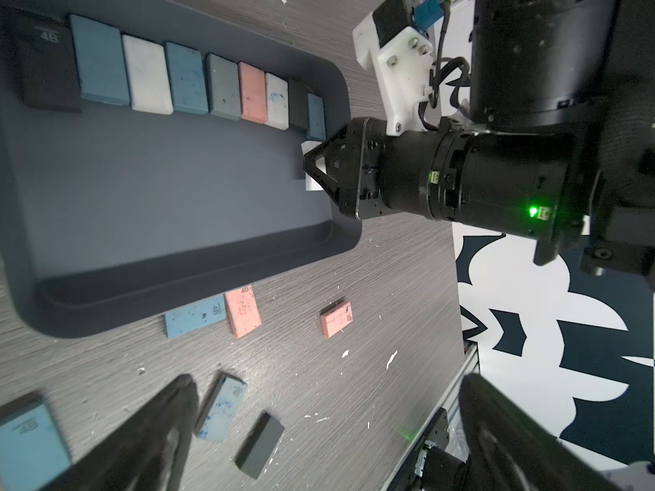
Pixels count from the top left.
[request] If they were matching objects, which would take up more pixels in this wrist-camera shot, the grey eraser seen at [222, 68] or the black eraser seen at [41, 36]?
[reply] The black eraser.
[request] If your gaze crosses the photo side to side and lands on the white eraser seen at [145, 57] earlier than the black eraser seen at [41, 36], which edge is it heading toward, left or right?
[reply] Left.
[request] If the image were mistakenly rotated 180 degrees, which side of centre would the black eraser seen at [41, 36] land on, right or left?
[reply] Right.
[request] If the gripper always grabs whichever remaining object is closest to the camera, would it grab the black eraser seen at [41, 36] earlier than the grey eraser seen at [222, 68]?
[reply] Yes.
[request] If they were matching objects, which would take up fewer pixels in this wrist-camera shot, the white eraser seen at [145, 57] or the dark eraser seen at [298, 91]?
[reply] The dark eraser.
